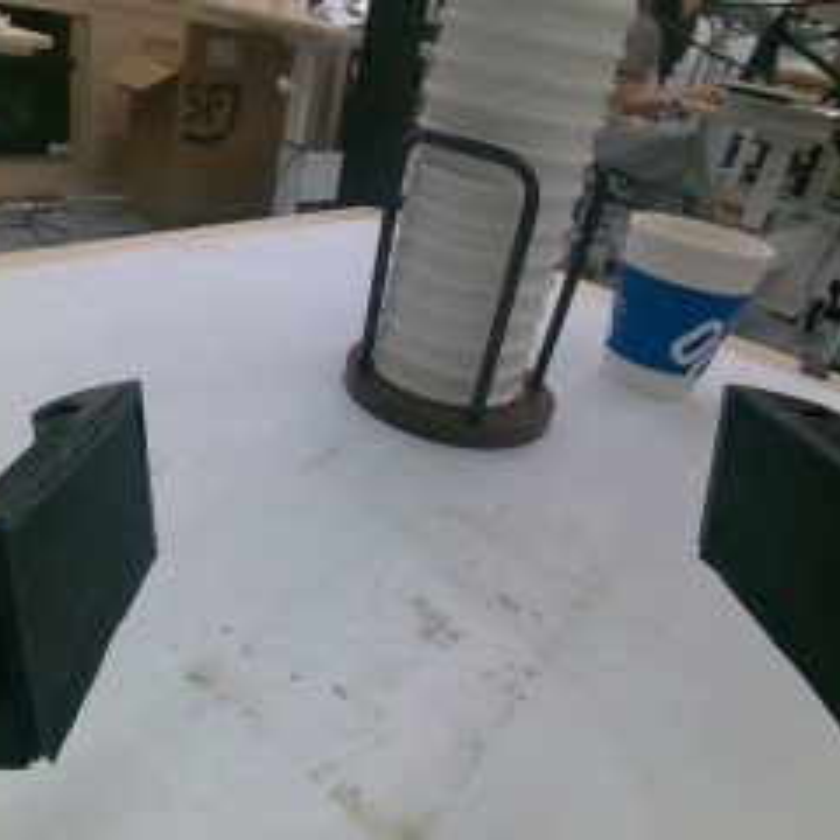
1. I'm curious how wide the cup is. [centimetres] Answer in a sentence.
In reality, the cup is 6.2 cm wide.
2. How long is it, the cup, in centimetres? Answer in a sentence.
Measured end to end, the cup is approximately 10.8 cm.
3. Camera distance of the cup, in centimetres? Answer in a sentence.
The depth of the cup is 40.5 cm.
